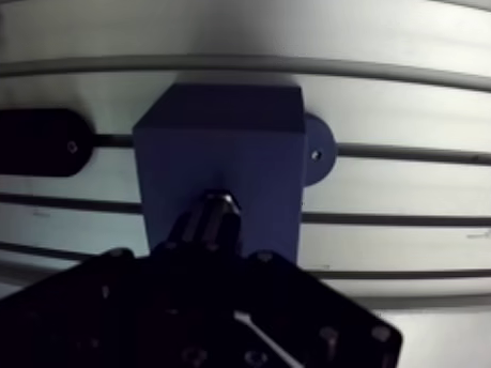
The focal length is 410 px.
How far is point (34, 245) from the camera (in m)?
0.286
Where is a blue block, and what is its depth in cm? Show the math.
Pixel: (218, 135)
Opposite edges: (137, 166), (304, 174)
Apparent span = √((304 − 137)² + (174 − 166)²) = 167 px
Real span ≈ 7.3 cm
Distance from the camera = focal length × real span ÷ apparent span = 410 × 7.3 ÷ 167 = 17.9 cm
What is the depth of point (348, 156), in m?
0.250
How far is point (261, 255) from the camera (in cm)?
13.2
